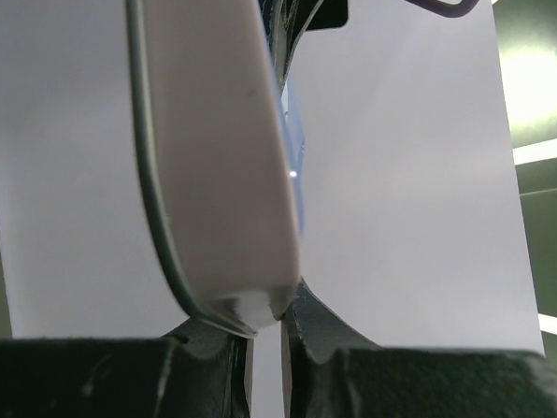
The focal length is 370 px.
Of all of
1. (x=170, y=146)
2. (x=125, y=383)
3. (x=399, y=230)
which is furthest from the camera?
(x=399, y=230)

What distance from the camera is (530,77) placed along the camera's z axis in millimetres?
1300

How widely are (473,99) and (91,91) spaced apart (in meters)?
0.685

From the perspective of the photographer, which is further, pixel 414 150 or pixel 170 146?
pixel 414 150

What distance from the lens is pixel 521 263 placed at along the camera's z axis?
70.2 cm

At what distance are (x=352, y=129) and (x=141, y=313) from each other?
47.2cm

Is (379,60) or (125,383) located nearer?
(125,383)

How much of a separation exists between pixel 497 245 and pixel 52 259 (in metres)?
0.782

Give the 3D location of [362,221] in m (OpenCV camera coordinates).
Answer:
(0.147, 0.022, 0.644)

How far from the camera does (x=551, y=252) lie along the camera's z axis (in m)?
1.143

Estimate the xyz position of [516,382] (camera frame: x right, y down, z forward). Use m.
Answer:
(0.020, 0.015, 0.031)

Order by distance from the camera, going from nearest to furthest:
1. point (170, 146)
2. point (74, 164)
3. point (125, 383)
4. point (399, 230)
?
1. point (125, 383)
2. point (170, 146)
3. point (74, 164)
4. point (399, 230)

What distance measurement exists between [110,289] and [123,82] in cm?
33.5

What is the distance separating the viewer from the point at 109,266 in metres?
0.577

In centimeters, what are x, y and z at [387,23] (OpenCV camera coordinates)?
(20.0, -33.9, 67.5)

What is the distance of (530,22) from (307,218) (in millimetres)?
1198

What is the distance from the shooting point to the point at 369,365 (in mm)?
33

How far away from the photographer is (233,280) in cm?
7.9

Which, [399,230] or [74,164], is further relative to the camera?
[399,230]

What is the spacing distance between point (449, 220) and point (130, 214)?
562 millimetres

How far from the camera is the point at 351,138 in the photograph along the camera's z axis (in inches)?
25.55

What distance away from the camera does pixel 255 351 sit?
0.612 metres

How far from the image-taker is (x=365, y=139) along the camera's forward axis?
0.654m
